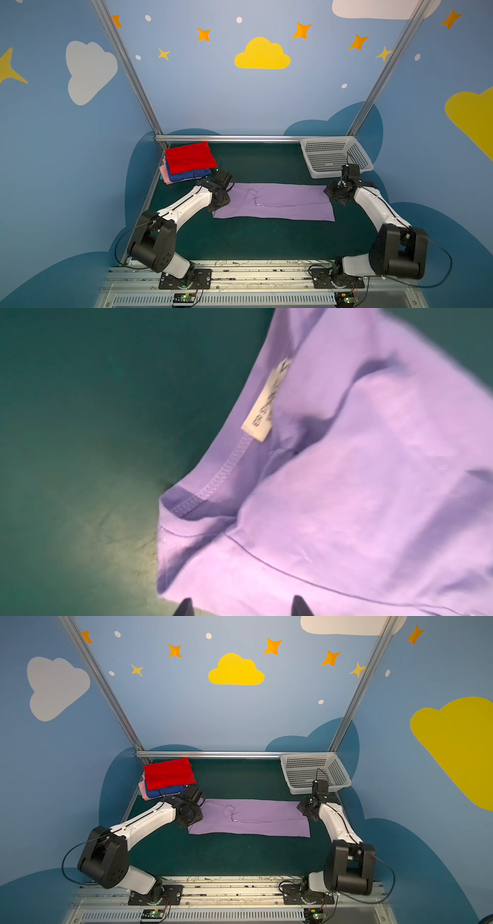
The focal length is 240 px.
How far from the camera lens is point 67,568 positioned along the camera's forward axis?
0.480ft

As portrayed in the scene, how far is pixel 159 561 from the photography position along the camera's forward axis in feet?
0.499

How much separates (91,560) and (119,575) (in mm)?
19

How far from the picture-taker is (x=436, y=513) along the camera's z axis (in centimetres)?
17.0

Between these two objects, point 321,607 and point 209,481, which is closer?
point 209,481

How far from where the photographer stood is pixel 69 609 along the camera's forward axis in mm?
150

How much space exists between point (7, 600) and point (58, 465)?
0.294ft

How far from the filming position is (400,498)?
165mm

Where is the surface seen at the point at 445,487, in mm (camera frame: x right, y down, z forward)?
(140, 17, 167)

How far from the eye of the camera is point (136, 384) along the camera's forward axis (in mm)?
136

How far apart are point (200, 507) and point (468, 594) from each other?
8.50 inches

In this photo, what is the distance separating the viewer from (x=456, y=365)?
157 mm

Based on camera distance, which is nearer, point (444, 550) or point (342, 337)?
point (342, 337)

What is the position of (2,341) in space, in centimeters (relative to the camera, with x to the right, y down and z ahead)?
(-13.1, -6.1, 12.5)

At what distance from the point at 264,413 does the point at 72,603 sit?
0.553ft

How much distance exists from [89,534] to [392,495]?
7.91 inches

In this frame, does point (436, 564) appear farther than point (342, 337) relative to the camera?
Yes

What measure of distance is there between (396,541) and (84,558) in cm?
21.2

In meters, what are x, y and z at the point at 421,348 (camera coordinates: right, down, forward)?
(0.111, -0.067, 0.152)

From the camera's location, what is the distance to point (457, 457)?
165mm

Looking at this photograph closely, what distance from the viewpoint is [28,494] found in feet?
0.451
